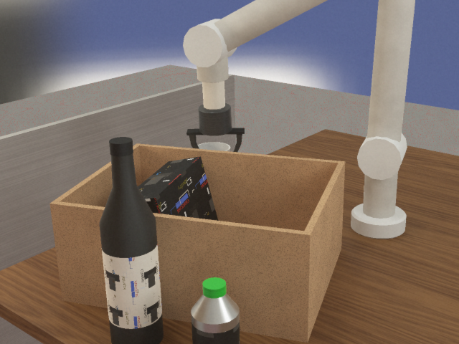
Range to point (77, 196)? Approx. 104.3cm.
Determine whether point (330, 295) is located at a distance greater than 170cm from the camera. No.
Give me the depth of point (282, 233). Approx. 87.9cm.
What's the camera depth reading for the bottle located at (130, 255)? Approx. 85.9cm.
